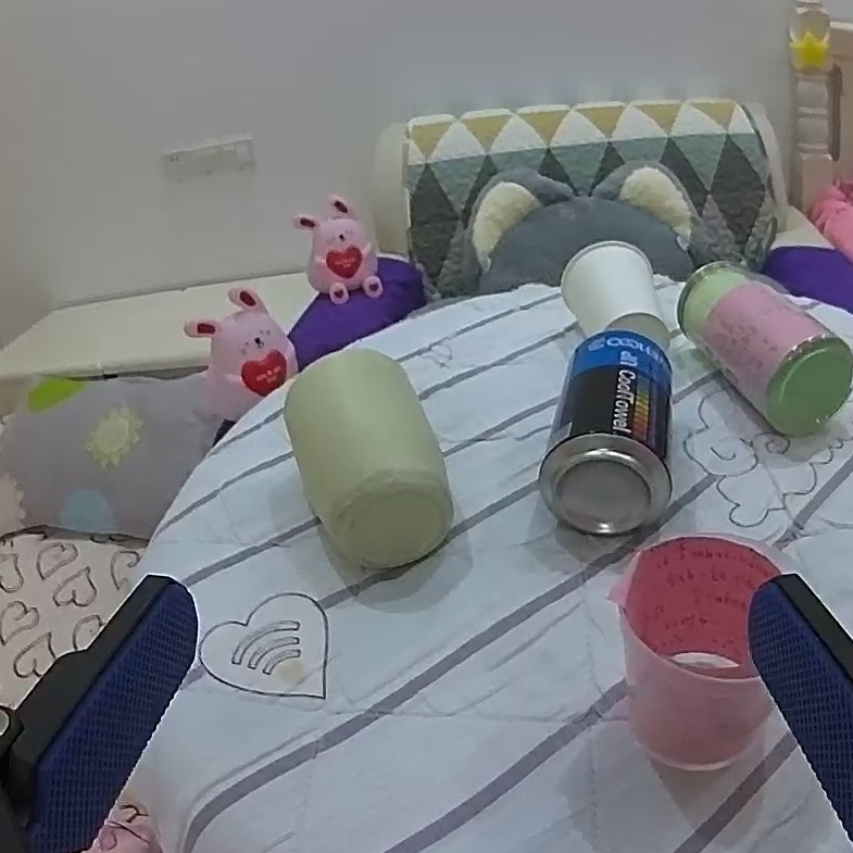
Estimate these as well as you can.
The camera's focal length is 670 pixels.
To correct an aim that landed on the white paper cup seen at (605, 283) when the pale green cup seen at (364, 444) was the target, which way in the image should it move, right or left? Left
If the white paper cup seen at (605, 283) is the target, which direction of camera turn would worsen the aim, right or left? Left
Which direction, right or left, is a sideways-moving arm going if it passes over the pale green cup seen at (364, 444) before the pink cup seen at (697, 695)? Right
Scrolling through this picture from its lower end, which of the white paper cup seen at (605, 283) or the pink cup seen at (697, 695) do you come across first? The pink cup
Which half, bottom or top, does the pink cup seen at (697, 695) occupy after the frame is given a three-quarter turn anticlockwise? Bottom
